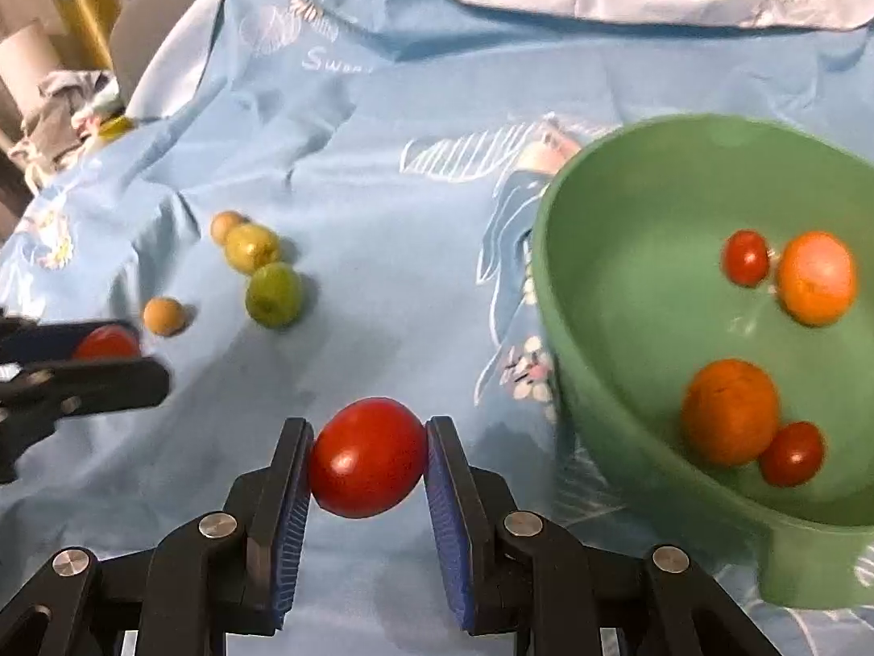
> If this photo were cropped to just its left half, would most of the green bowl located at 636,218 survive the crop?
no
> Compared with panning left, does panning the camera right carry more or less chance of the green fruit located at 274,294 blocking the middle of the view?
less
